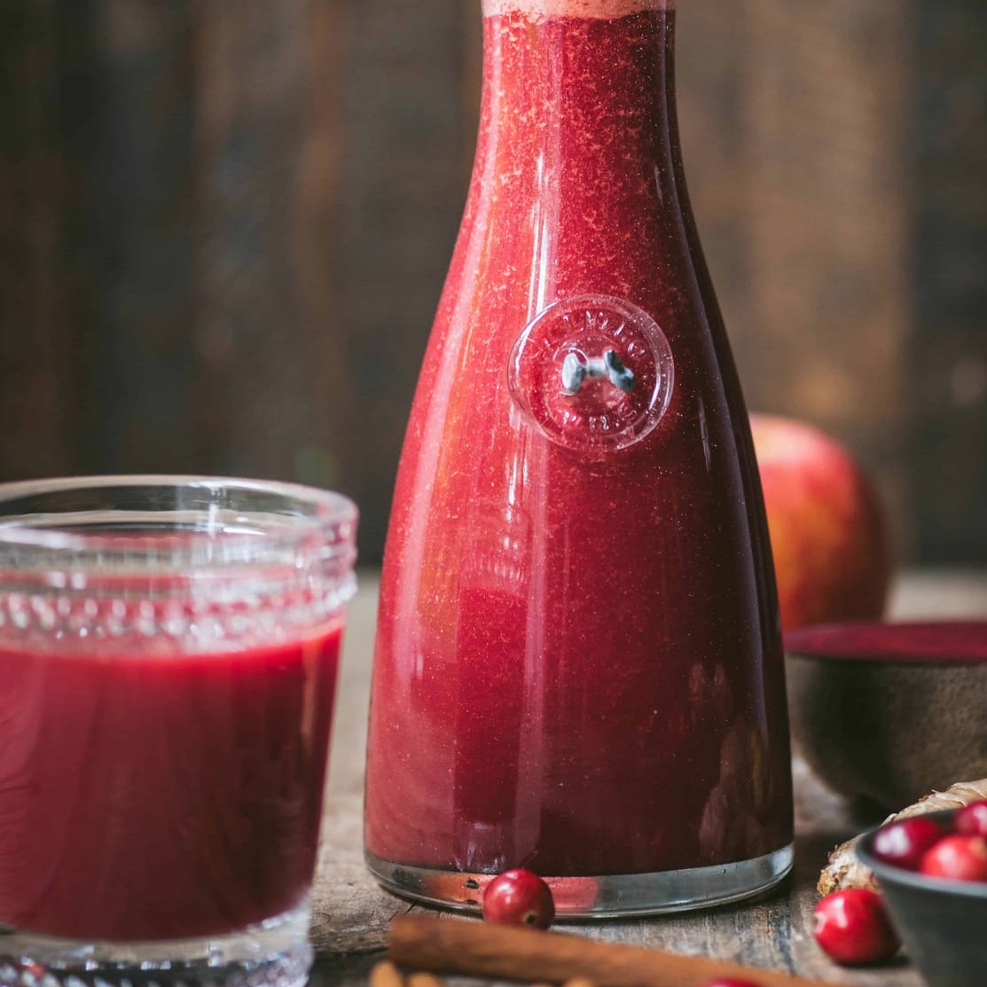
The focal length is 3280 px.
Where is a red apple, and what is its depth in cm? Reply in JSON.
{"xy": [821, 525], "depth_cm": 87.6}
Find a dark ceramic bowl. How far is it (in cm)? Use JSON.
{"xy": [935, 699], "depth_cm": 70.5}
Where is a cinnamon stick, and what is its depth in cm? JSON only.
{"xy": [608, 967], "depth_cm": 60.4}
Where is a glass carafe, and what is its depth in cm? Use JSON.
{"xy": [578, 353], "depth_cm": 65.0}
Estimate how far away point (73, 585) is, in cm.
59.9
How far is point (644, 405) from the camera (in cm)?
65.4
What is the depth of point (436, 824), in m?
0.66
